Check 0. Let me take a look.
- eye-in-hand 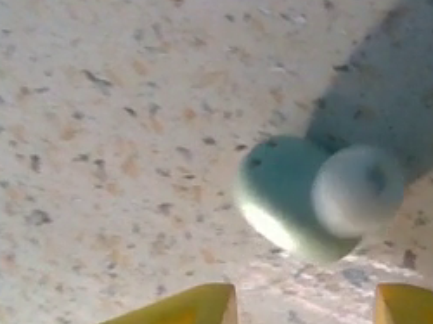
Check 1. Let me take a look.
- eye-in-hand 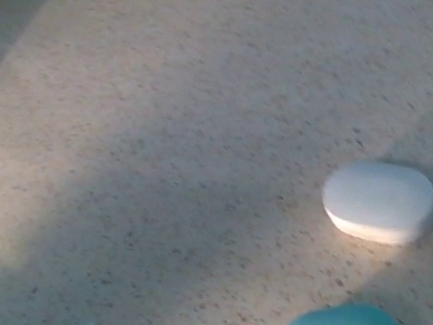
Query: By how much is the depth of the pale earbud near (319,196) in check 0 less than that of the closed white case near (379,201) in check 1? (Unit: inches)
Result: 6 inches
